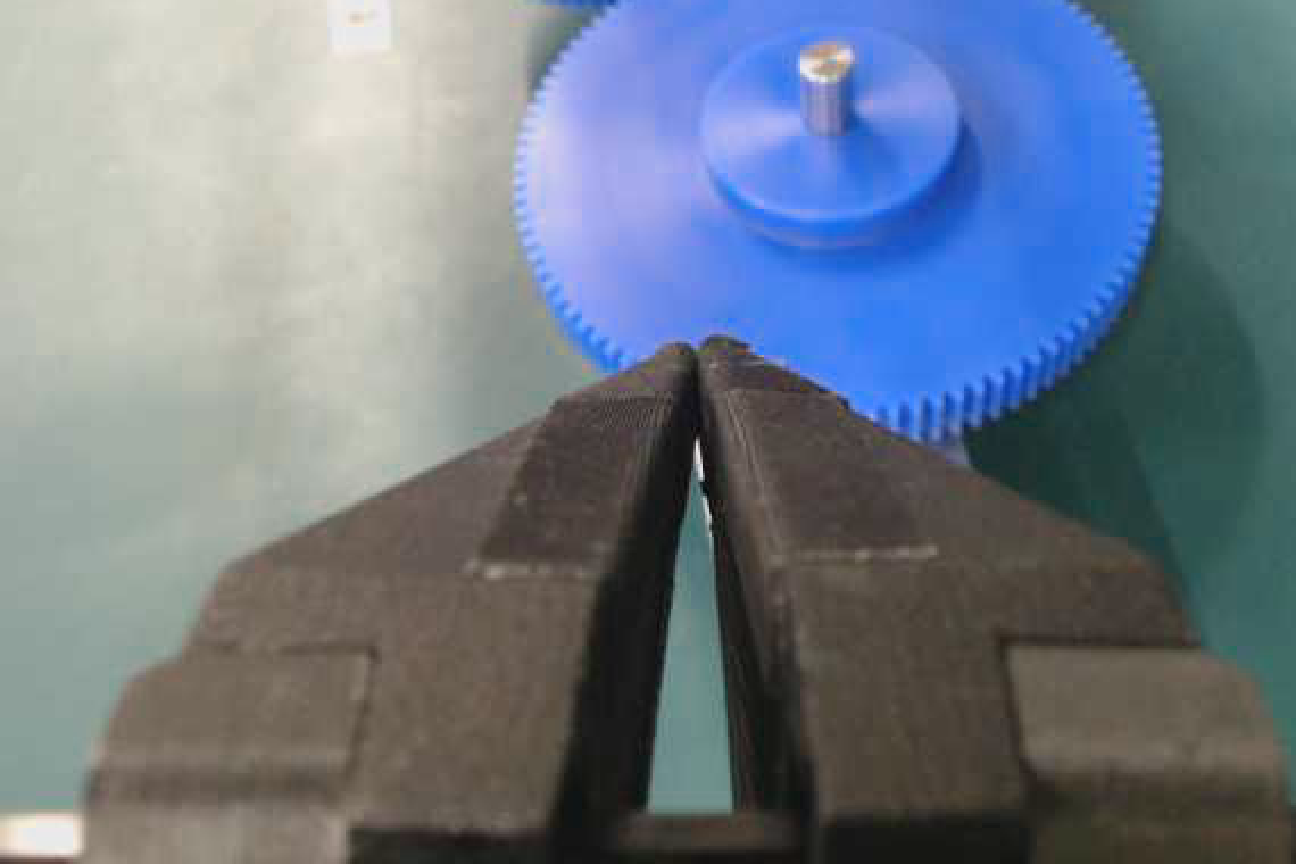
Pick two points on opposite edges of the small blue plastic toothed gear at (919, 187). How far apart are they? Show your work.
Real span ≈ 15.0 cm
Endpoints: (533, 102), (1148, 238)
Span in pixels = sqrt((1148 - 533)^2 + (238 - 102)^2) = 630 px
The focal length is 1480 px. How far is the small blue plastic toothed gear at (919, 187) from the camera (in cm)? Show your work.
Distance = focal length * real span / span in pixels = 1480 * 15.0 / 630 = 35.2 cm
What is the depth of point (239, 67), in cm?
46.2
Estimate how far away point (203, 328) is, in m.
0.405
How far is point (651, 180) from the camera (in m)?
0.350
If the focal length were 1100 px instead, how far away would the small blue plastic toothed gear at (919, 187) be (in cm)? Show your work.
Distance = focal length * real span / span in pixels = 1100 * 15.0 / 630 = 26.2 cm
